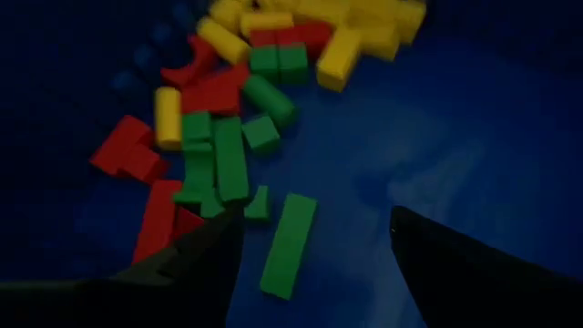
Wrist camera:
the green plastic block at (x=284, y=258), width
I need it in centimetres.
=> 2.8 centimetres
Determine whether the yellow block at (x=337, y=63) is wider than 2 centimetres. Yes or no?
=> Yes
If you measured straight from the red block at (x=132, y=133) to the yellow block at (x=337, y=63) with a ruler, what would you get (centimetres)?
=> 22.7 centimetres
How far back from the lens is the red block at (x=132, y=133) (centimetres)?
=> 30.5 centimetres
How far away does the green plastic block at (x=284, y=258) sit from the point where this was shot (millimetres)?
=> 265 millimetres
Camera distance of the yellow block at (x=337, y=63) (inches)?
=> 12.3 inches
